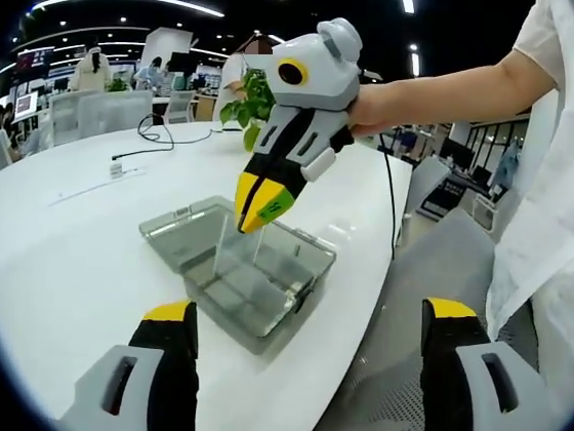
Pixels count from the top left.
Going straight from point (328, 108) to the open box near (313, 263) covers 20.5 centimetres.
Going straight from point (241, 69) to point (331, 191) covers 135.9 centimetres.
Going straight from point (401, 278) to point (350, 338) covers 14.1 centimetres.
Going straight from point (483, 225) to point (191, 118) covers 422.8 centimetres.
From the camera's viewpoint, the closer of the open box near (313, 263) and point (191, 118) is the open box near (313, 263).
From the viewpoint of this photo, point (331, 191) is 60.4 centimetres away.
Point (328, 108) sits 17.3 centimetres from the camera.
